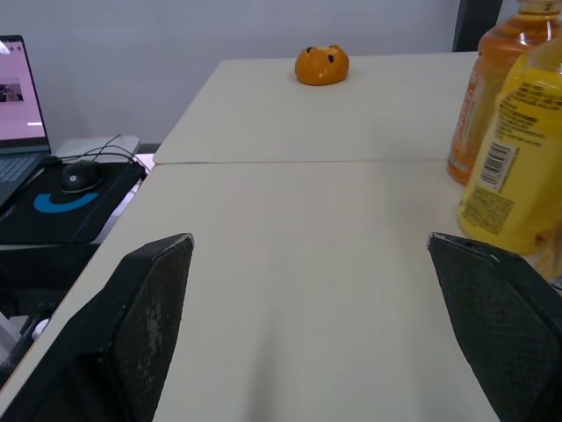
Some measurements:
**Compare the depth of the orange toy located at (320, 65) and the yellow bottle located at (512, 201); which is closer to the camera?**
yellow bottle

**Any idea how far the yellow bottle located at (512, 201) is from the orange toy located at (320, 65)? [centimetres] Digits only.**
37.5

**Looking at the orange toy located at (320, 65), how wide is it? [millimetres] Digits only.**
54

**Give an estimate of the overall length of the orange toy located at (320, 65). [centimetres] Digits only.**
8.3

